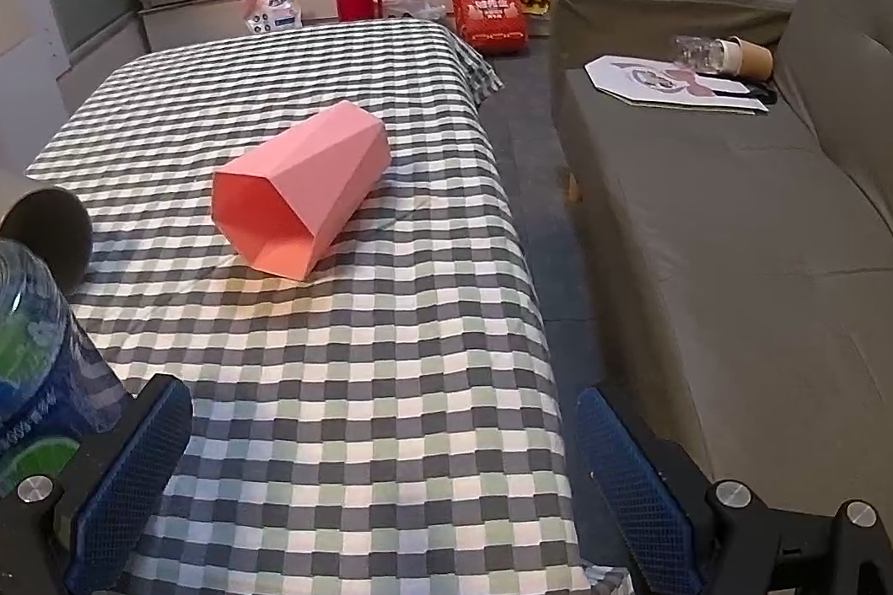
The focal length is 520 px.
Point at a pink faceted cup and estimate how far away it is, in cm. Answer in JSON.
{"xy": [303, 195], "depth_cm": 23.9}
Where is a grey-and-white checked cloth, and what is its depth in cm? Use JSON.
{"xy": [345, 389], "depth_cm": 21.4}
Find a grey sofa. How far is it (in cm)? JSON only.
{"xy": [809, 221], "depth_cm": 55.3}
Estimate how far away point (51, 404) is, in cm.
12.7
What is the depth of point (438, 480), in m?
0.179
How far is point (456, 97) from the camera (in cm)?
39.9
